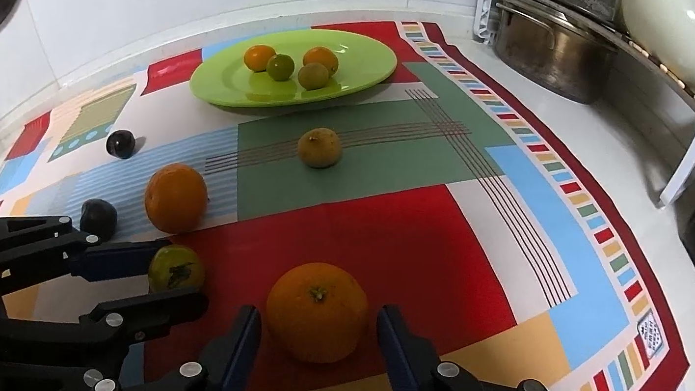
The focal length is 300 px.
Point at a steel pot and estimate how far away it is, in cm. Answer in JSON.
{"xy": [528, 46], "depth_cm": 27.2}
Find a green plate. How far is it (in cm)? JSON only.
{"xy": [222, 79], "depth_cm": 28.3}
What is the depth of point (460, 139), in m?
0.214
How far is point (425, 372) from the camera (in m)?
0.076
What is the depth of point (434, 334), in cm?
12.7
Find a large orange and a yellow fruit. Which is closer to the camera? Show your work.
Large orange: pixel (318, 308), depth ~ 10.5 cm
Yellow fruit: pixel (318, 146), depth ~ 18.1 cm
Comparison: 10.5 < 18.1
Answer: large orange
